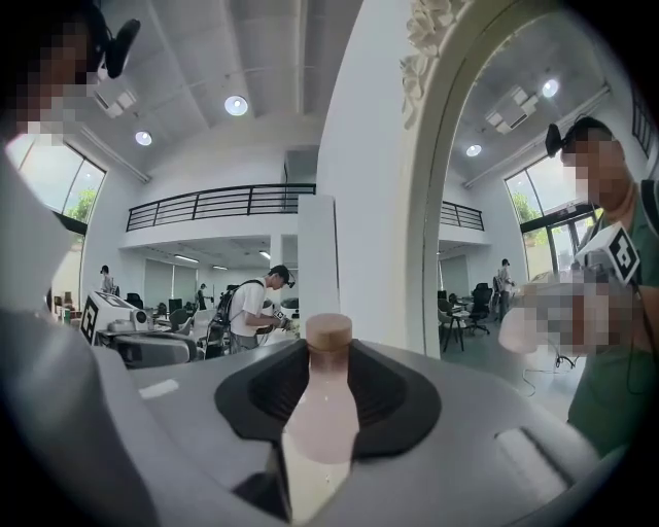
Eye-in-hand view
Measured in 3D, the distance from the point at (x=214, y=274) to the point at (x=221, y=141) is 5.31 m.
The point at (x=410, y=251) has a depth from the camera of 0.21 m.
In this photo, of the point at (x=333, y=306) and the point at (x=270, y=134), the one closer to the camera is the point at (x=333, y=306).
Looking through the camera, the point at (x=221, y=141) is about 3.44 m away.
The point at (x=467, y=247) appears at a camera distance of 4.29 m.
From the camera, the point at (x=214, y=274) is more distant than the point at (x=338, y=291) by 5.13 m.
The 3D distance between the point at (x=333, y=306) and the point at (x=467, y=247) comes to 5.90 m.
